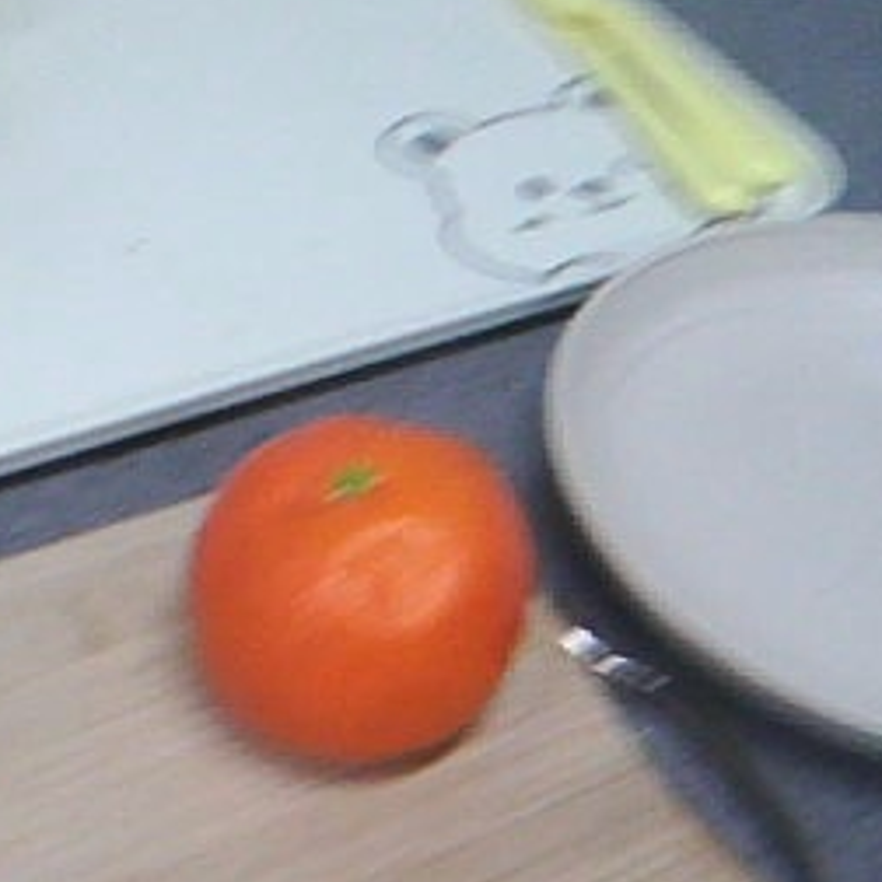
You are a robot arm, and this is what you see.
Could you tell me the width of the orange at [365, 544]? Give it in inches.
2.7 inches
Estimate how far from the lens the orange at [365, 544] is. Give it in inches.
13.1 inches
